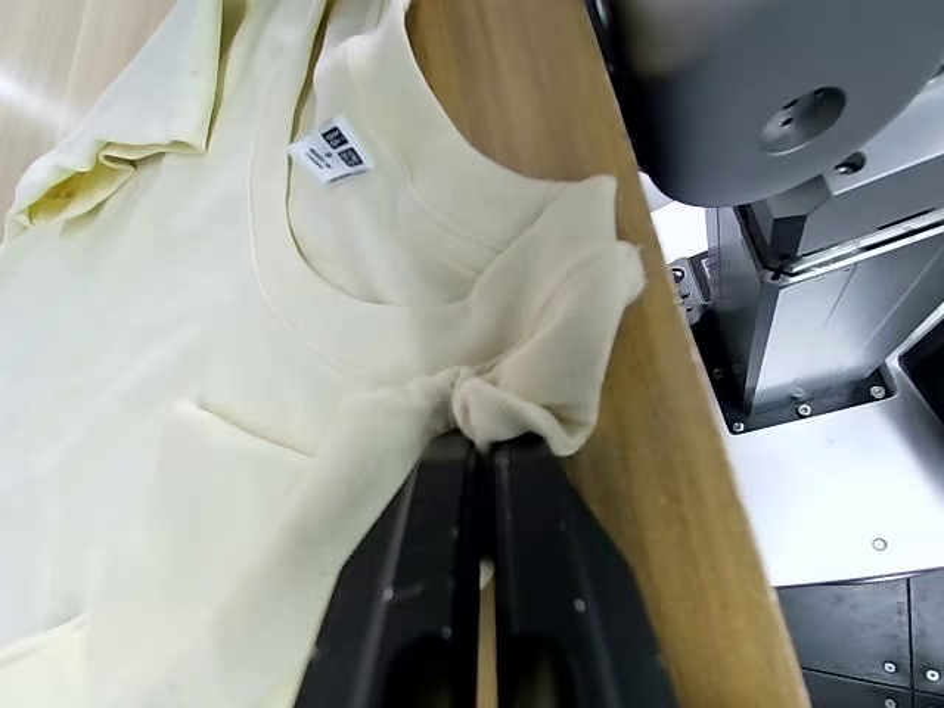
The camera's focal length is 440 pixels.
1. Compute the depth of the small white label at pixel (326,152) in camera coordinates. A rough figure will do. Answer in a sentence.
The range from the camera to the small white label at pixel (326,152) is 0.14m.
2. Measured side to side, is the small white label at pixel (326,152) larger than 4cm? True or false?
false
